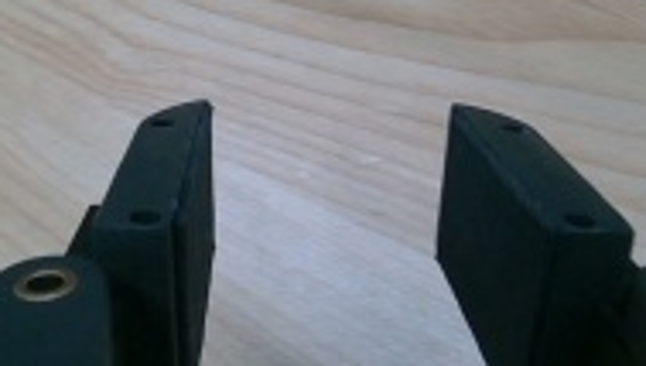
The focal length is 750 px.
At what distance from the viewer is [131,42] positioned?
0.187 metres

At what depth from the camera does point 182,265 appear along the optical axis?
0.077m

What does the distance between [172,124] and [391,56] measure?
3.82 inches

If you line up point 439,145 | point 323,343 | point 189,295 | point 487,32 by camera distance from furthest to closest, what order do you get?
point 487,32 > point 439,145 > point 323,343 > point 189,295

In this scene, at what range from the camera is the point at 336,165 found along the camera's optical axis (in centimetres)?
16.4

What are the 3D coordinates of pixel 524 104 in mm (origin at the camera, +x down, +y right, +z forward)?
(-18, 46, 174)

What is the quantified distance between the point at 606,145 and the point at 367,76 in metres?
0.055

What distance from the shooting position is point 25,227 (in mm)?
156

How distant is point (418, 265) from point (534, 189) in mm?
70

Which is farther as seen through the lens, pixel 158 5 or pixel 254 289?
pixel 158 5

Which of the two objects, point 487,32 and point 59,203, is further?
point 487,32

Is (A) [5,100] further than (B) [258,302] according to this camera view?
Yes

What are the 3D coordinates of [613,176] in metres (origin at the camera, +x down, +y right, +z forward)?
(-0.002, 0.061, 0.162)

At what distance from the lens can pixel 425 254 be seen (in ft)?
0.498

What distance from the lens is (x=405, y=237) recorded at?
15.4 cm

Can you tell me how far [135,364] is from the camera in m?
0.078

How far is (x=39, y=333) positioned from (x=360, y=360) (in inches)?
3.35

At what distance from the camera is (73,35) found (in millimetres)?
189

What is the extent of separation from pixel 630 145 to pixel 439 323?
6.1 centimetres

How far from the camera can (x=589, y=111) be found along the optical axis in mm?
172

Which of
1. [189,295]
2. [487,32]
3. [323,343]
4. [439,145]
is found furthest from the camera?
[487,32]

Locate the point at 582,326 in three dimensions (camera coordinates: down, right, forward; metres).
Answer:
(0.015, 0.026, 0.079)
